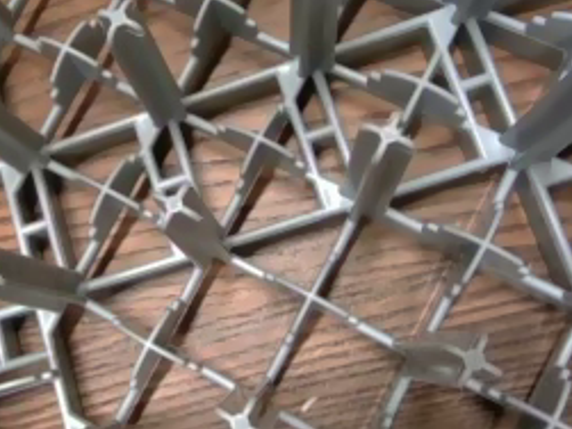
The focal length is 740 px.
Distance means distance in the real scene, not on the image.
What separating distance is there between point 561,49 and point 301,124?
0.276ft

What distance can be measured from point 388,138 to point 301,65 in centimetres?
8.8

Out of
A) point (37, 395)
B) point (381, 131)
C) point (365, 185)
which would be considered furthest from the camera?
point (37, 395)

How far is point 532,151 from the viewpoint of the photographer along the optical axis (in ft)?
0.799

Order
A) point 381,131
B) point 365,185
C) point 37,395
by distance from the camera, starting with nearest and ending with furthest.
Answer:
point 381,131, point 365,185, point 37,395

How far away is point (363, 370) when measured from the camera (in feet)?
0.839

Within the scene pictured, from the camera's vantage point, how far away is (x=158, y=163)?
262 mm

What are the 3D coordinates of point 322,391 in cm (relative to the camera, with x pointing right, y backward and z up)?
(1.1, -25.5, -5.9)

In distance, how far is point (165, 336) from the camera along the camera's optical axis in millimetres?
254

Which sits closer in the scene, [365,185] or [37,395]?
[365,185]

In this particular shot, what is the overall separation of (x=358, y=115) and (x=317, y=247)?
0.155ft

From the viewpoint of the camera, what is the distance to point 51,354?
0.799 ft

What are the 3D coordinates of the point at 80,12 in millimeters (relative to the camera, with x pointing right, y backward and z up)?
(-79, -279, 78)

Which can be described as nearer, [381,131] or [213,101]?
[381,131]

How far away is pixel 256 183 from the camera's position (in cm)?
26.6

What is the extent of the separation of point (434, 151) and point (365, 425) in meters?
0.094

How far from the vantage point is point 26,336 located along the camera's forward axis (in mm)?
255

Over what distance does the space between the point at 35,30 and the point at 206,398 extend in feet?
0.508

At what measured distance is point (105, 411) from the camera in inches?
9.98

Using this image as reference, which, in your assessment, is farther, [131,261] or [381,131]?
[131,261]

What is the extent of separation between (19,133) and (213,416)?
11.6cm

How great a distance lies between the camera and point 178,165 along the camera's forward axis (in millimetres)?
261

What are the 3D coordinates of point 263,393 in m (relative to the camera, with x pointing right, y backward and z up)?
(-0.008, -0.252, -0.060)
